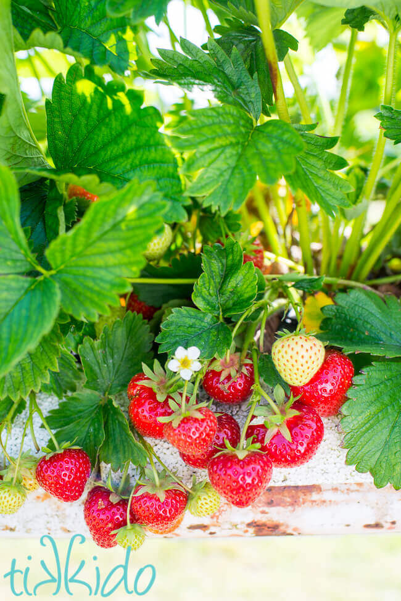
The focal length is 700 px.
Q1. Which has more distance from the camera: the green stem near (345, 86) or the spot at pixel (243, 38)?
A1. green stem near (345, 86)

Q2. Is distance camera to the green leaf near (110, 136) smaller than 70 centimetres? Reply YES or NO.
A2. YES

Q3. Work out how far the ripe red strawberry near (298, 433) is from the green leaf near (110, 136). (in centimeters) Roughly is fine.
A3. 17

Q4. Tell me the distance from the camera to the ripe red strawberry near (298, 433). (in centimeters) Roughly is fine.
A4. 35

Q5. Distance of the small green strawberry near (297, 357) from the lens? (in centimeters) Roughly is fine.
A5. 34

